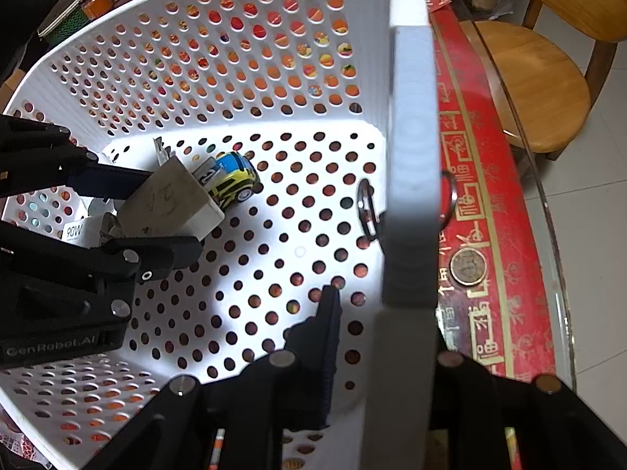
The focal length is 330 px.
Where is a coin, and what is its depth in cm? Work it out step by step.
Location: (466, 263)
Edge pixels: (468, 247), (468, 286)
Span in the image = 286 − 247 = 39 px
Physical span ≈ 2.2 cm
Depth = focal length × physical span / span in the image = 330 × 2.2 / 39 = 18.6 cm
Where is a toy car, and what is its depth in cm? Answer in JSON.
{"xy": [230, 176], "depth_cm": 19.8}
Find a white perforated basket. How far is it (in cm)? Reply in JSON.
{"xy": [298, 59], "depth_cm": 18.5}
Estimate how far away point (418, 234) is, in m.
0.07
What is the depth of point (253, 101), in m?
0.22
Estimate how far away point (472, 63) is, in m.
0.25
